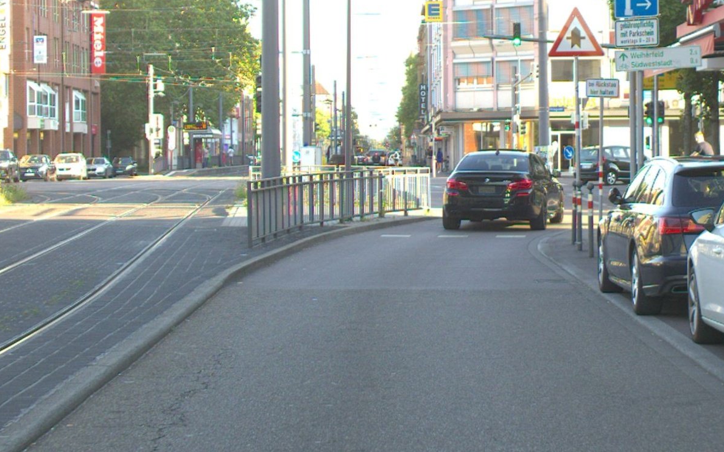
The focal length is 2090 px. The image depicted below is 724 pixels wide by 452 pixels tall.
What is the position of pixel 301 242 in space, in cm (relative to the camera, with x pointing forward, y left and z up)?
(3049, 88, -23)

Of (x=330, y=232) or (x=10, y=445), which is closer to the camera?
(x=10, y=445)

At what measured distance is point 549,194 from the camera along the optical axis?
122 ft

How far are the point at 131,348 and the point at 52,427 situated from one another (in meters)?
3.90

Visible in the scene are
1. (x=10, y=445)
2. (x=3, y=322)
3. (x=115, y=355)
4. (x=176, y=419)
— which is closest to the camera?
(x=10, y=445)

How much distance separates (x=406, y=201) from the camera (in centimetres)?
4120

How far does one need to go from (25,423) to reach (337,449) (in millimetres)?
1756

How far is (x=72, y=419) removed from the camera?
1167 centimetres

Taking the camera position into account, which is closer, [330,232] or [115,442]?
[115,442]

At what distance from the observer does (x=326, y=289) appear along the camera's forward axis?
22.3 metres

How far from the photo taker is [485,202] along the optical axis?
1469 inches

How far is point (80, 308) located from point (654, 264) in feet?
17.2

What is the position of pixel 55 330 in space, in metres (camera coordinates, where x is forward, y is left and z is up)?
(16.97, 2.48, -0.84)

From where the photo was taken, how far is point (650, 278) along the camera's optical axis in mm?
18970

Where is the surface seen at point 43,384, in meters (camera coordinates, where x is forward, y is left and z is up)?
(12.87, 1.95, -0.96)

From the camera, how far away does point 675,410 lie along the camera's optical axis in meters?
12.2

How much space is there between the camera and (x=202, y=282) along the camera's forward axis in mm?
22287

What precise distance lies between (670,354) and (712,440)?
15.0ft

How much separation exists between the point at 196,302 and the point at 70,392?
7267 mm

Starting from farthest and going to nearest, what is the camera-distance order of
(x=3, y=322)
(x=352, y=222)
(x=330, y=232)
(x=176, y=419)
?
1. (x=352, y=222)
2. (x=330, y=232)
3. (x=3, y=322)
4. (x=176, y=419)

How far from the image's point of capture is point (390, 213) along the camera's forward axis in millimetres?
40286

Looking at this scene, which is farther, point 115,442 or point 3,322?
point 3,322

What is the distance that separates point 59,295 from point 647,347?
6870 millimetres
